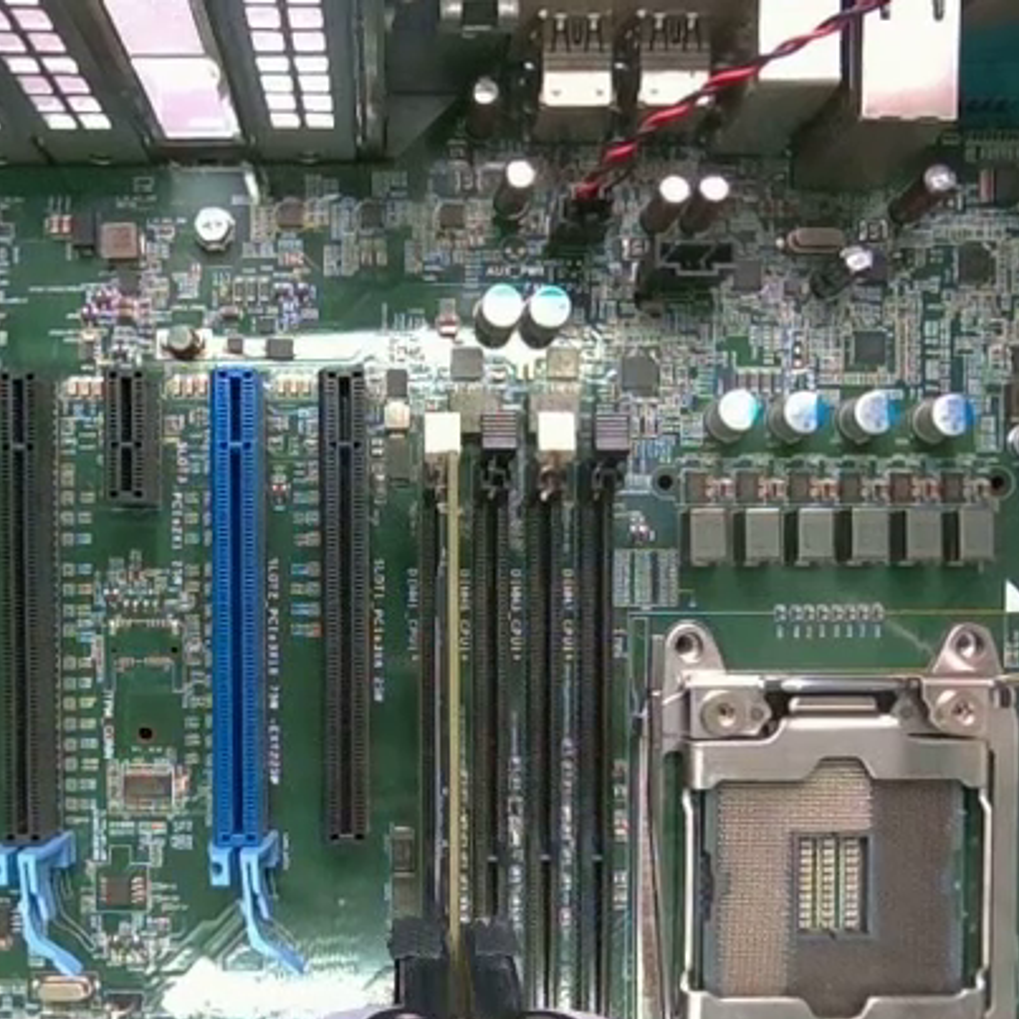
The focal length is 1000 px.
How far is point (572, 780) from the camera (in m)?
0.195
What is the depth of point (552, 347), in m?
0.195
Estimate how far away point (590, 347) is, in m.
0.195
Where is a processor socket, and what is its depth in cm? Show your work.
Position in the image: (840, 921)
Edge pixels: (681, 873), (1017, 867)
Size in the image = √((1017 - 681)² + (873 - 867)²) = 336 px
Real size ≈ 6.8 cm
Distance from the camera = focal length · real size / size in the image = 1000 · 6.8 / 336 = 20.2 cm
